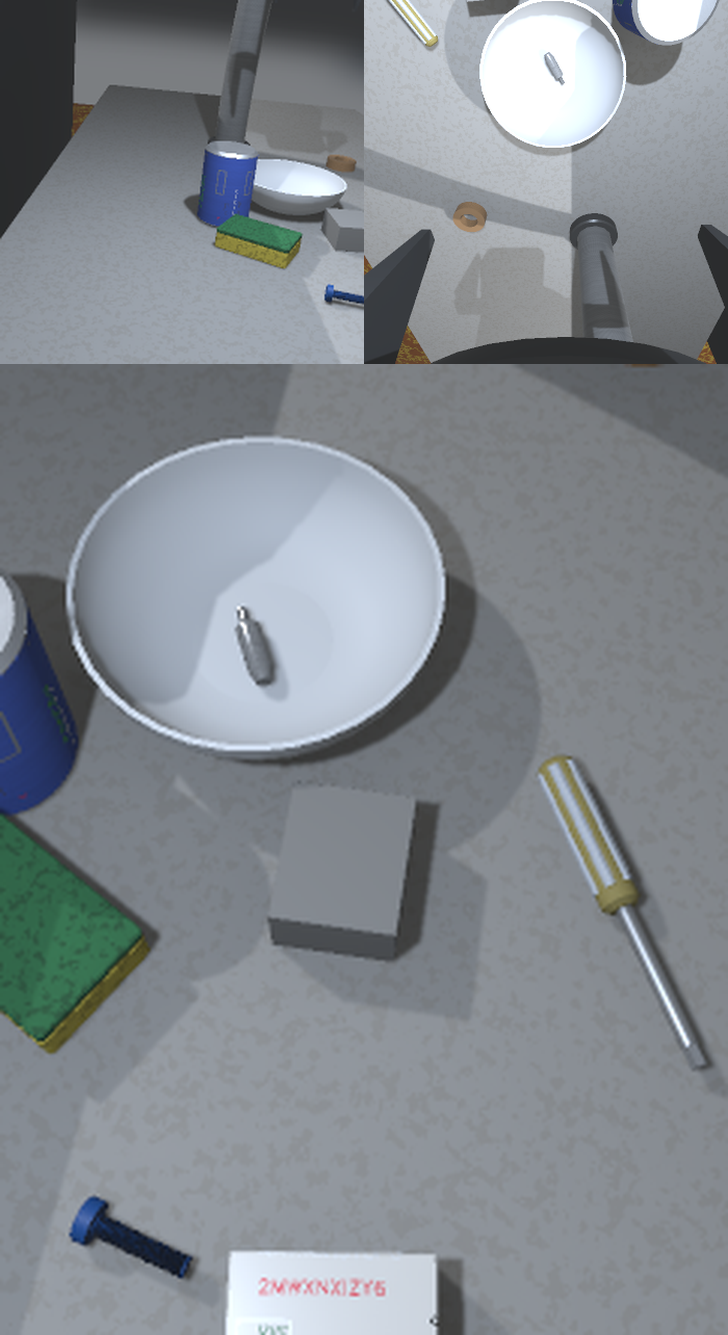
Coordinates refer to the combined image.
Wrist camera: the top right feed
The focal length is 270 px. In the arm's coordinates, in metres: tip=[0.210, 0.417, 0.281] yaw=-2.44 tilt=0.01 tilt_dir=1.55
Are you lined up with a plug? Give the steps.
Plug: at (553, 66)
Spot straight below the gripper: (560, 70)
Gap right in the picture ≈ -0.009 m
Gap up in the picture ≈ 0.005 m
Picture right, in the arm's axes = (cos(yaw), sin(yaw)) = (cos(-2.44), sin(-2.44)) = (-0.764, -0.645)
Picture up, in the arm's axes = (-sin(yaw), cos(yaw)) = (0.645, -0.764)
Move = gap right × picture right + gap up × picture up = -0.009 × (-0.764, -0.645) + 0.005 × (0.645, -0.764) = (0.010, 0.002) m
Goal = tip + move = (0.210, 0.417) + (0.010, 0.002) = (0.220, 0.419) m
Length of the move = √(0.010² + 0.002²) = 0.010 m
Lined up (within 0.02 m)? 0.010 < 0.02, so yes
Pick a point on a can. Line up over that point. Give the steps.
Can: at (665, 12)
Spot straight below the gripper: (560, 70)
Gap right in the picture ≈ 0.091 m
Gap up in the picture ≈ 0.064 m
Picture right, in the arm's axes = (cos(yaw), sin(yaw)) = (cos(-2.44), sin(-2.44)) = (-0.764, -0.645)
Picture up, in the arm's axes = (-sin(yaw), cos(yaw)) = (0.645, -0.764)
Move = gap right × picture right + gap up × picture up = 0.091 × (-0.764, -0.645) + 0.064 × (0.645, -0.764) = (-0.028, -0.108) m
Goal = tip + move = (0.210, 0.417) + (-0.028, -0.108) = (0.182, 0.309) m
Length of the move = √((-0.028)² + (-0.108)²) = 0.112 m
Lined up to begin with (within 0.02 m)? 0.112 ≥ 0.02, so no
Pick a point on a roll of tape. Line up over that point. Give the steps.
Roll of tape: at (469, 223)
Spot straight below the gripper: (560, 70)
Gap right in the picture ≈ -0.178 m
Gap up in the picture ≈ -0.268 m
Picture right, in the arm's axes = (cos(yaw), sin(yaw)) = (cos(-2.44), sin(-2.44)) = (-0.764, -0.645)
Picture up, in the arm's axes = (-sin(yaw), cos(yaw)) = (0.645, -0.764)
Move = gap right × picture right + gap up × picture up = -0.178 × (-0.764, -0.645) + (-0.268) × (0.645, -0.764) = (-0.037, 0.320) m
Goal = tip + move = (0.210, 0.417) + (-0.037, 0.320) = (0.173, 0.737) m
Length of the move = √((-0.037)² + 0.320²) = 0.322 m
Lined up to begin with (within 0.02 m)? 0.322 ≥ 0.02, so no
